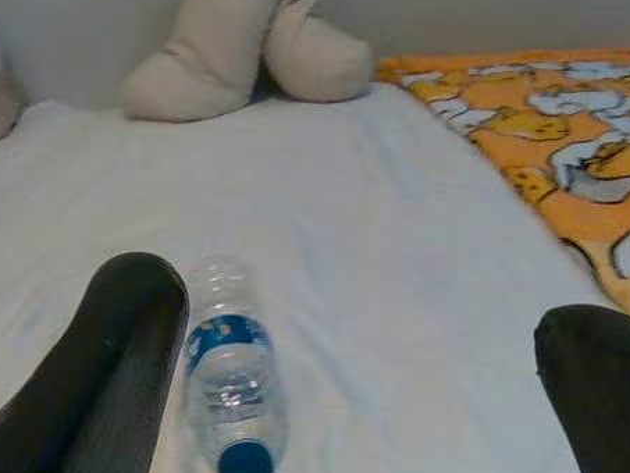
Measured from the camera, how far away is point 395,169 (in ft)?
2.467

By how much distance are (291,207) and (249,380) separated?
343mm

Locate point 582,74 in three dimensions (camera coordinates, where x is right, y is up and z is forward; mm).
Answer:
(509, 308, 1100)

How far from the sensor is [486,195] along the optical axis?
25.85 inches

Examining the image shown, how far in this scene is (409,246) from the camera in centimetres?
56.5

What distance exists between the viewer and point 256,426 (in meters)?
0.326

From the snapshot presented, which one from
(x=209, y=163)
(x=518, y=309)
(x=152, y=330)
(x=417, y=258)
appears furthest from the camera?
(x=209, y=163)

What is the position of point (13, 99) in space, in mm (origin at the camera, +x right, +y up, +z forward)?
(-593, 267, 1129)

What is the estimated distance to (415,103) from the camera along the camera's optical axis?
3.350 ft

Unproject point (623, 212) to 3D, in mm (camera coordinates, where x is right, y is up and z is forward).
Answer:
(313, 24, 577)

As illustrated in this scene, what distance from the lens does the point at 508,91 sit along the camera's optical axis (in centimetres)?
101.1

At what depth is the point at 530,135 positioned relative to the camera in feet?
2.633

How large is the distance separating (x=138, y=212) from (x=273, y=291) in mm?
257

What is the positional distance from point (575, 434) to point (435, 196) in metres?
0.588

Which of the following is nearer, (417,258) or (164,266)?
(164,266)

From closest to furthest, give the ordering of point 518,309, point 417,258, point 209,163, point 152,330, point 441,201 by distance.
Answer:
point 152,330
point 518,309
point 417,258
point 441,201
point 209,163

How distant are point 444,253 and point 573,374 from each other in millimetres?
460

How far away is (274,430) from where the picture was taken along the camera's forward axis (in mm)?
337

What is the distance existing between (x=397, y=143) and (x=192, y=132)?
344 mm

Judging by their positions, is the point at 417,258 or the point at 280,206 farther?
the point at 280,206

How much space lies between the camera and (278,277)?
20.67 inches

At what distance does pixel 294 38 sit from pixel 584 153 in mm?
552
